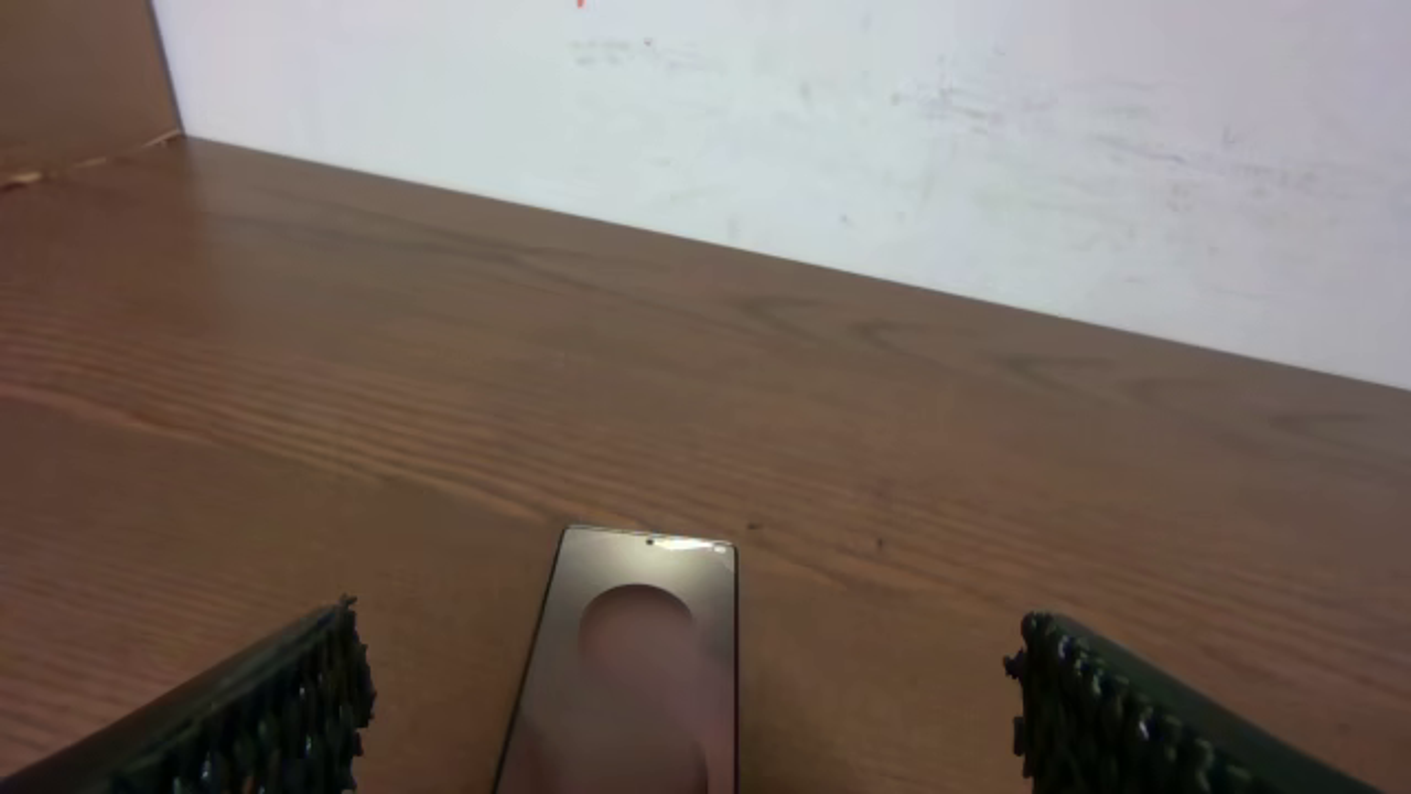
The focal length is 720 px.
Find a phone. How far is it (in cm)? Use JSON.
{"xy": [625, 717], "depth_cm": 25.1}
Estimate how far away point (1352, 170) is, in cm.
52.5
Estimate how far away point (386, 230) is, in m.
0.53
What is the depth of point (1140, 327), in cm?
61.1
